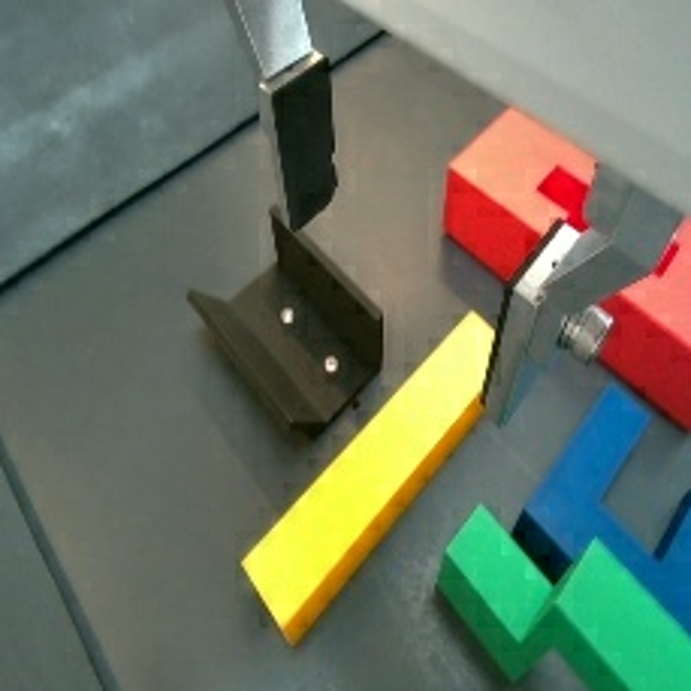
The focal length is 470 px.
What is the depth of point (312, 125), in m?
0.160
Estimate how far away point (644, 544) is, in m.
0.300
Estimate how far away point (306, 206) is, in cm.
17.8
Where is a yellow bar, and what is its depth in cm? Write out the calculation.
Pixel: (306, 559)
Edges: (348, 448), (410, 500)
Size in the image = sqrt((410 - 348)**2 + (500 - 448)**2) = 81 px
Physical size ~ 4.8 cm
Depth = focal length * physical size / size in the image = 470 * 4.8 / 81 = 27.9 cm
